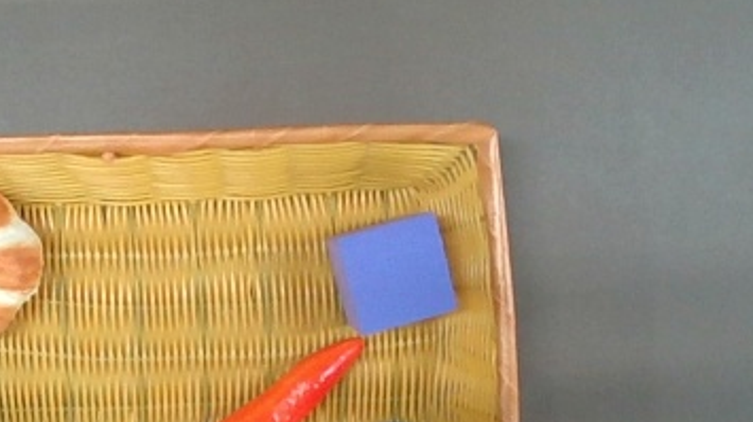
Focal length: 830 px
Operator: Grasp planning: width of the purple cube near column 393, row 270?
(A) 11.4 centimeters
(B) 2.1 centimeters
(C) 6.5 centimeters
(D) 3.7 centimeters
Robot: (C)
